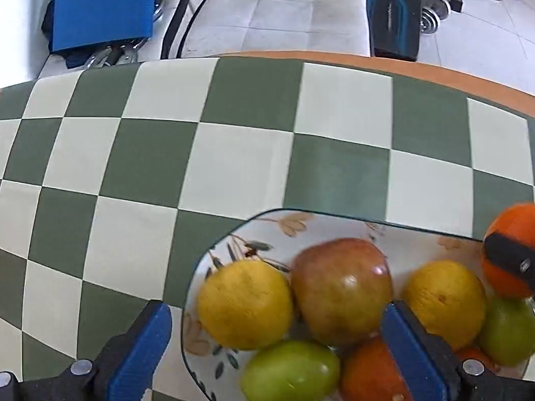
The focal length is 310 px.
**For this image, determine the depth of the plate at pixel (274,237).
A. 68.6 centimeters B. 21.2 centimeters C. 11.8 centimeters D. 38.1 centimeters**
B. 21.2 centimeters

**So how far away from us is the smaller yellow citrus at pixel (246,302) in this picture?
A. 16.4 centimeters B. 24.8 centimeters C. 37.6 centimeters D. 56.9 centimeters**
A. 16.4 centimeters

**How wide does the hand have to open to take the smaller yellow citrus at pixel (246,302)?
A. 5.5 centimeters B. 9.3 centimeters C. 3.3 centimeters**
A. 5.5 centimeters

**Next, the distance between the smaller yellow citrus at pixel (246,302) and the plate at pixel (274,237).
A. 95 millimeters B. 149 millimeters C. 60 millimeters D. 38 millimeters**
C. 60 millimeters

